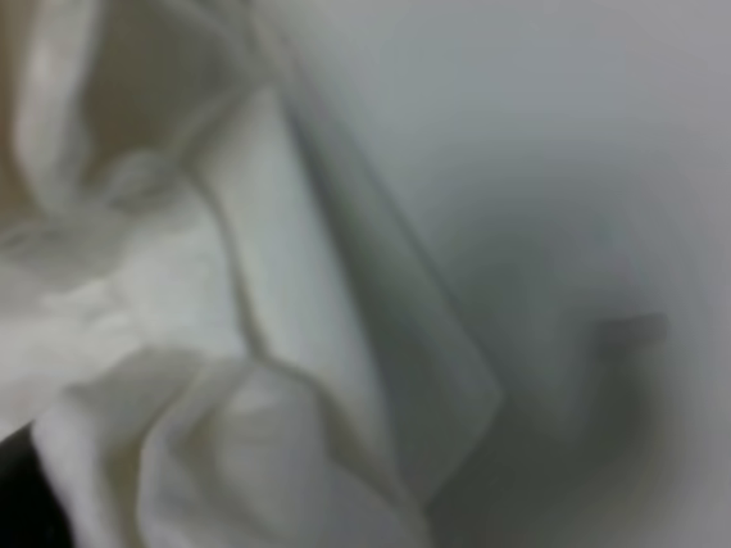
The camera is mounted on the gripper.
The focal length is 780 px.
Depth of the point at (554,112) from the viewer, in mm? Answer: 262 mm.
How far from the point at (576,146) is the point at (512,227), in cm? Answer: 3.8 cm.
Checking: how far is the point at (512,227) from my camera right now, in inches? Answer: 10.1 in.
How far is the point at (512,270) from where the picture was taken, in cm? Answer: 25.6 cm.
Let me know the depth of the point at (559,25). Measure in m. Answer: 0.263 m.
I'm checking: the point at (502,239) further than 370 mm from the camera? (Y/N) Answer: N.
